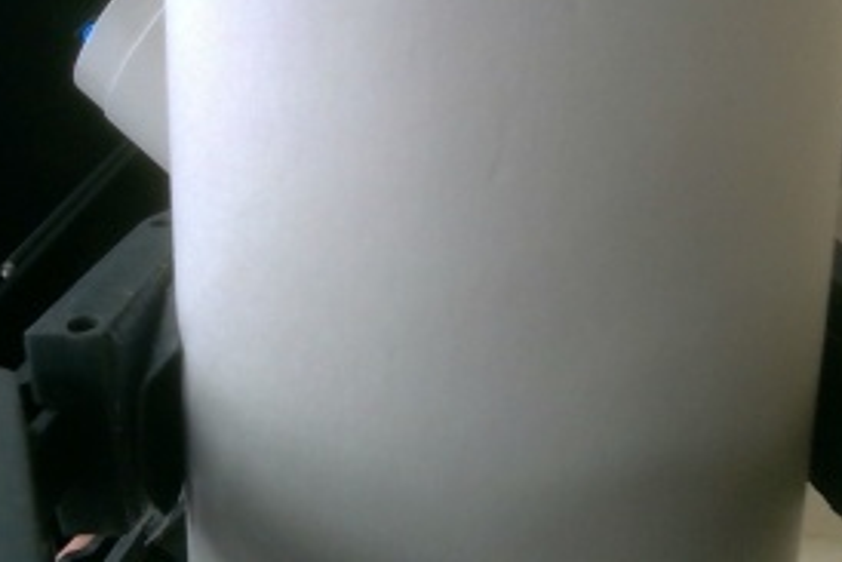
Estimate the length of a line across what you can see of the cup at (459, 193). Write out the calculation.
Actual span ≈ 6.4 cm
Endpoints: (173, 193), (840, 193)
Span in the image = 840 − 173 = 667 px
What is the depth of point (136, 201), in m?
1.43
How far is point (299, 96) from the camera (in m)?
0.05
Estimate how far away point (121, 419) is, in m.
0.07
